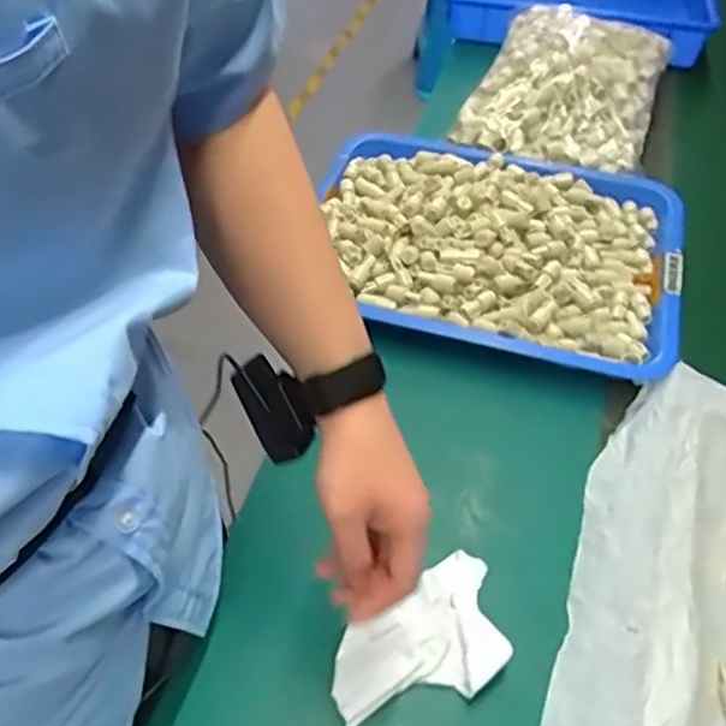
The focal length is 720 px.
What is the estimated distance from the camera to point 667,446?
2.203ft

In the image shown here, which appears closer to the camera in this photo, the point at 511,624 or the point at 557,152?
the point at 511,624

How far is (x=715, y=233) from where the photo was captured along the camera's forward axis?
1.166 m

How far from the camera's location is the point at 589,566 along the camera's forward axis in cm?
60.1

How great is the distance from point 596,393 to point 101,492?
0.545 m

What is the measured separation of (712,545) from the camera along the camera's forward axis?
0.629 m

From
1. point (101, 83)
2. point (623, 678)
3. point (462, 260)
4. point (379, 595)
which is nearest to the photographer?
point (101, 83)

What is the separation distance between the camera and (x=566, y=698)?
0.537m

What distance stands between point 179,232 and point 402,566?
23.5 centimetres

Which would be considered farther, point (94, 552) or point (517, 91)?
point (517, 91)

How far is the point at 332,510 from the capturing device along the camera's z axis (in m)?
0.435

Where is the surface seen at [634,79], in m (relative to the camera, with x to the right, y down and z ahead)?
(0.377, -0.394, 1.006)

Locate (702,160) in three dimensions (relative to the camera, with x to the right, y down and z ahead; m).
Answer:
(0.568, -0.339, 1.211)

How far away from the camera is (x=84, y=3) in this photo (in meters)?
0.228

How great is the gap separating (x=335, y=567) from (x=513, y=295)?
429 mm

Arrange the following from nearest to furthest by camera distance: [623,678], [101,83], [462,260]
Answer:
[101,83] → [623,678] → [462,260]

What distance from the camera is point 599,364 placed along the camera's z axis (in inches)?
28.76

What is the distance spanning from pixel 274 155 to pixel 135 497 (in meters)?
0.216

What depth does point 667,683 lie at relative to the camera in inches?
21.11

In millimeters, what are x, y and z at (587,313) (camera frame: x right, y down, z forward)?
(243, -54, 782)

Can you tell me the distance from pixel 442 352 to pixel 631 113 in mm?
483

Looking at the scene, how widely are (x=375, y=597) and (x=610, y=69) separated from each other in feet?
2.867

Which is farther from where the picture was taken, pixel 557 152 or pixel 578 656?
pixel 557 152
